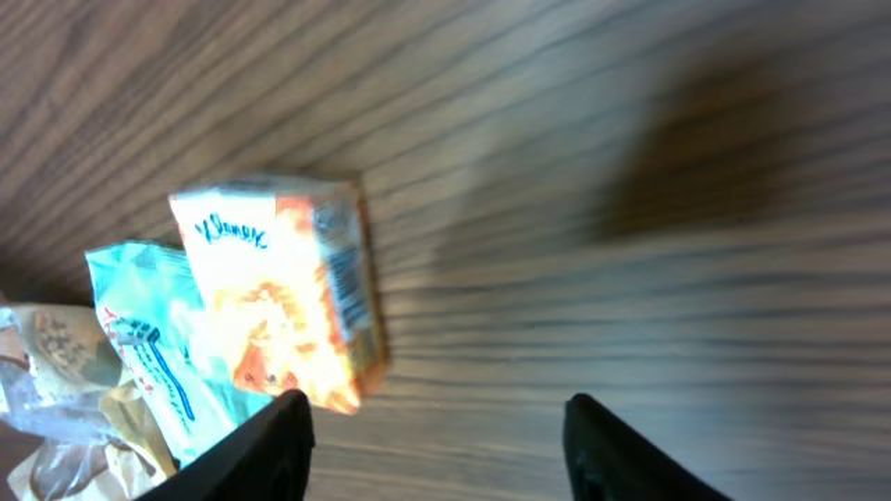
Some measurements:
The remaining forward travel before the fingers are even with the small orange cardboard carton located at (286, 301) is 4.6 centimeters.
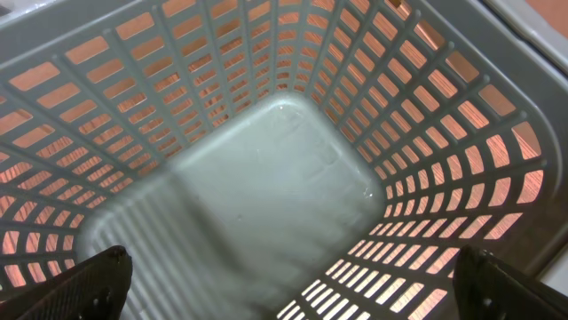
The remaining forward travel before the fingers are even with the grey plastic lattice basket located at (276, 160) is 28.8 centimeters.
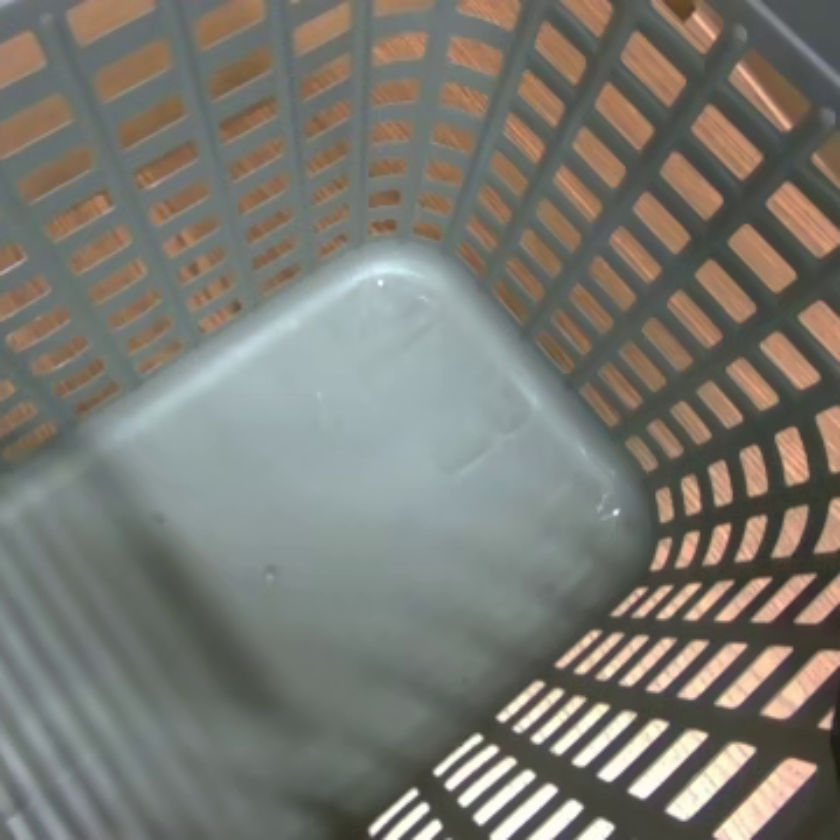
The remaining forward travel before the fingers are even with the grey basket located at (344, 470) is 27.0 centimeters.
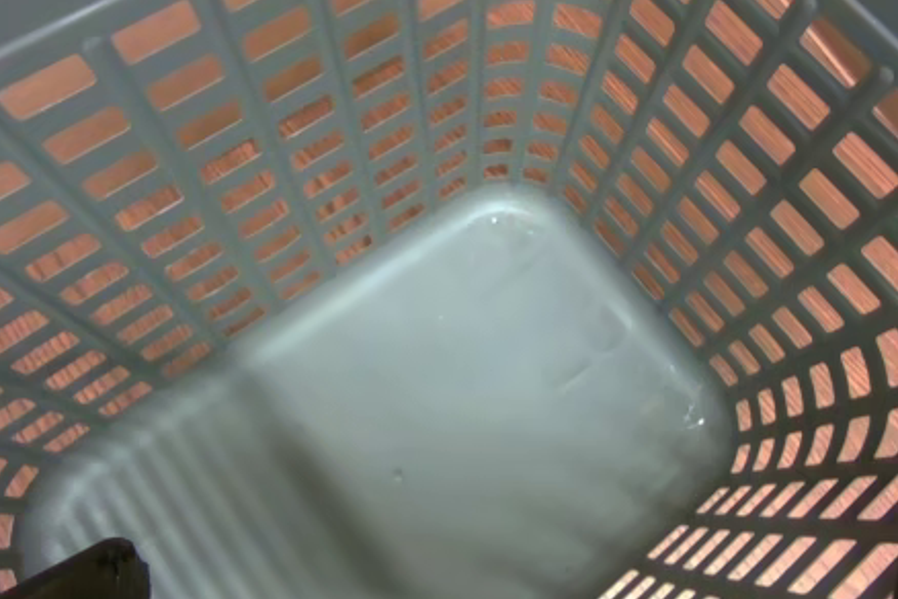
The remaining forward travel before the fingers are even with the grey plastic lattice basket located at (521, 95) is 29.3 centimeters.
